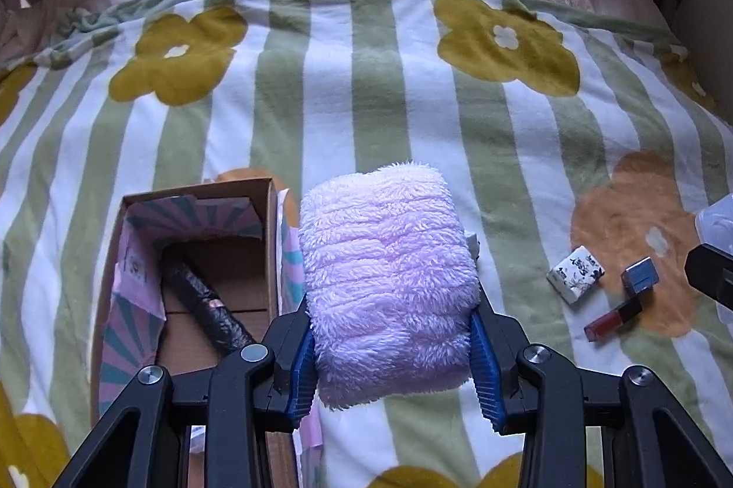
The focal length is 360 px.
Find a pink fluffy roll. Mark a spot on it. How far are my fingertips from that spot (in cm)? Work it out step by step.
Where the fingertips would meet: at (395, 291), depth ~ 13.1 cm
Pink fluffy roll: at (387, 276), depth ~ 9.6 cm
Ahead = object depth - fingertip depth = 9.6 - 13.1 = -3.5 cm
Right of the fingertips ~ -0.2 cm
Down from the fingertips ~ -1.3 cm
Total distance = sqrt(ahead**2 + right**2 + down**2) = sqrt((-3.5)**2 + (-0.2)**2 + (-1.3)**2) = 3.7 cm
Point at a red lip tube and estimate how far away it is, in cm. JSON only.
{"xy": [613, 318], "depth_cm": 34.5}
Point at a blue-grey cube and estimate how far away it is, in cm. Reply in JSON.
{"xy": [641, 276], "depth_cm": 35.3}
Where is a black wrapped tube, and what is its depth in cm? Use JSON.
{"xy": [205, 302], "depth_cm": 30.8}
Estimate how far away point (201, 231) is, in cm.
34.4
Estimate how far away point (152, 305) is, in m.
0.290
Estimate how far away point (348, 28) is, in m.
0.546
